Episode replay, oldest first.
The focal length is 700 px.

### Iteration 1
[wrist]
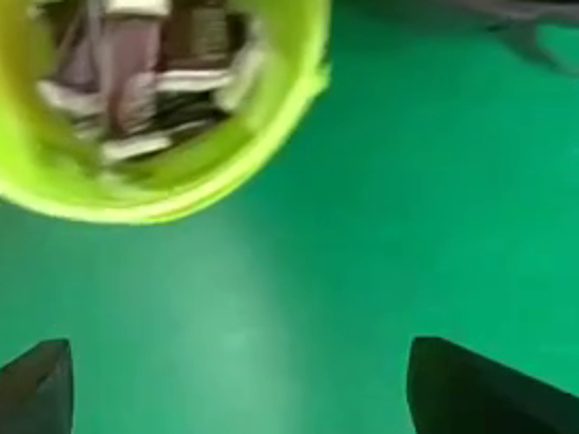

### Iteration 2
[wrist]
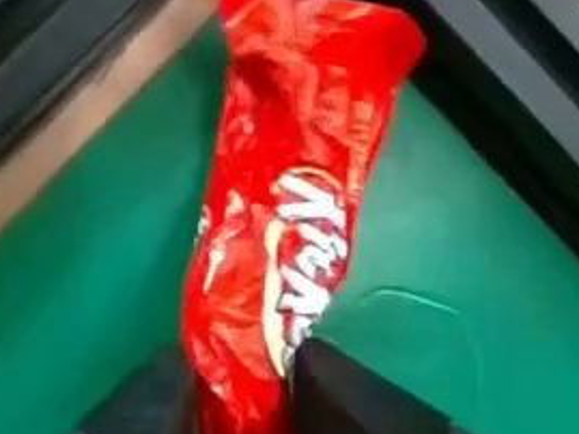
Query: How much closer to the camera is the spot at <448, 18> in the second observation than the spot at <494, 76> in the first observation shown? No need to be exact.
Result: 24 cm
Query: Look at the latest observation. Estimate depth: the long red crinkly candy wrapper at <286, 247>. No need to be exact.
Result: ~10 cm
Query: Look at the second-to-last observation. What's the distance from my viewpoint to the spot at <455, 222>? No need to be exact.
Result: ~36 cm
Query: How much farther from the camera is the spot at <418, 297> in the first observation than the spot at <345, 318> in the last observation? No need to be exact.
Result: 24 cm
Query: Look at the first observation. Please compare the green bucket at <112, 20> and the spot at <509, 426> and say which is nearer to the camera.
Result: The spot at <509, 426>
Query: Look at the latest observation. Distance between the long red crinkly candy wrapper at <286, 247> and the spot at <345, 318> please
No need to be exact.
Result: ~3 cm
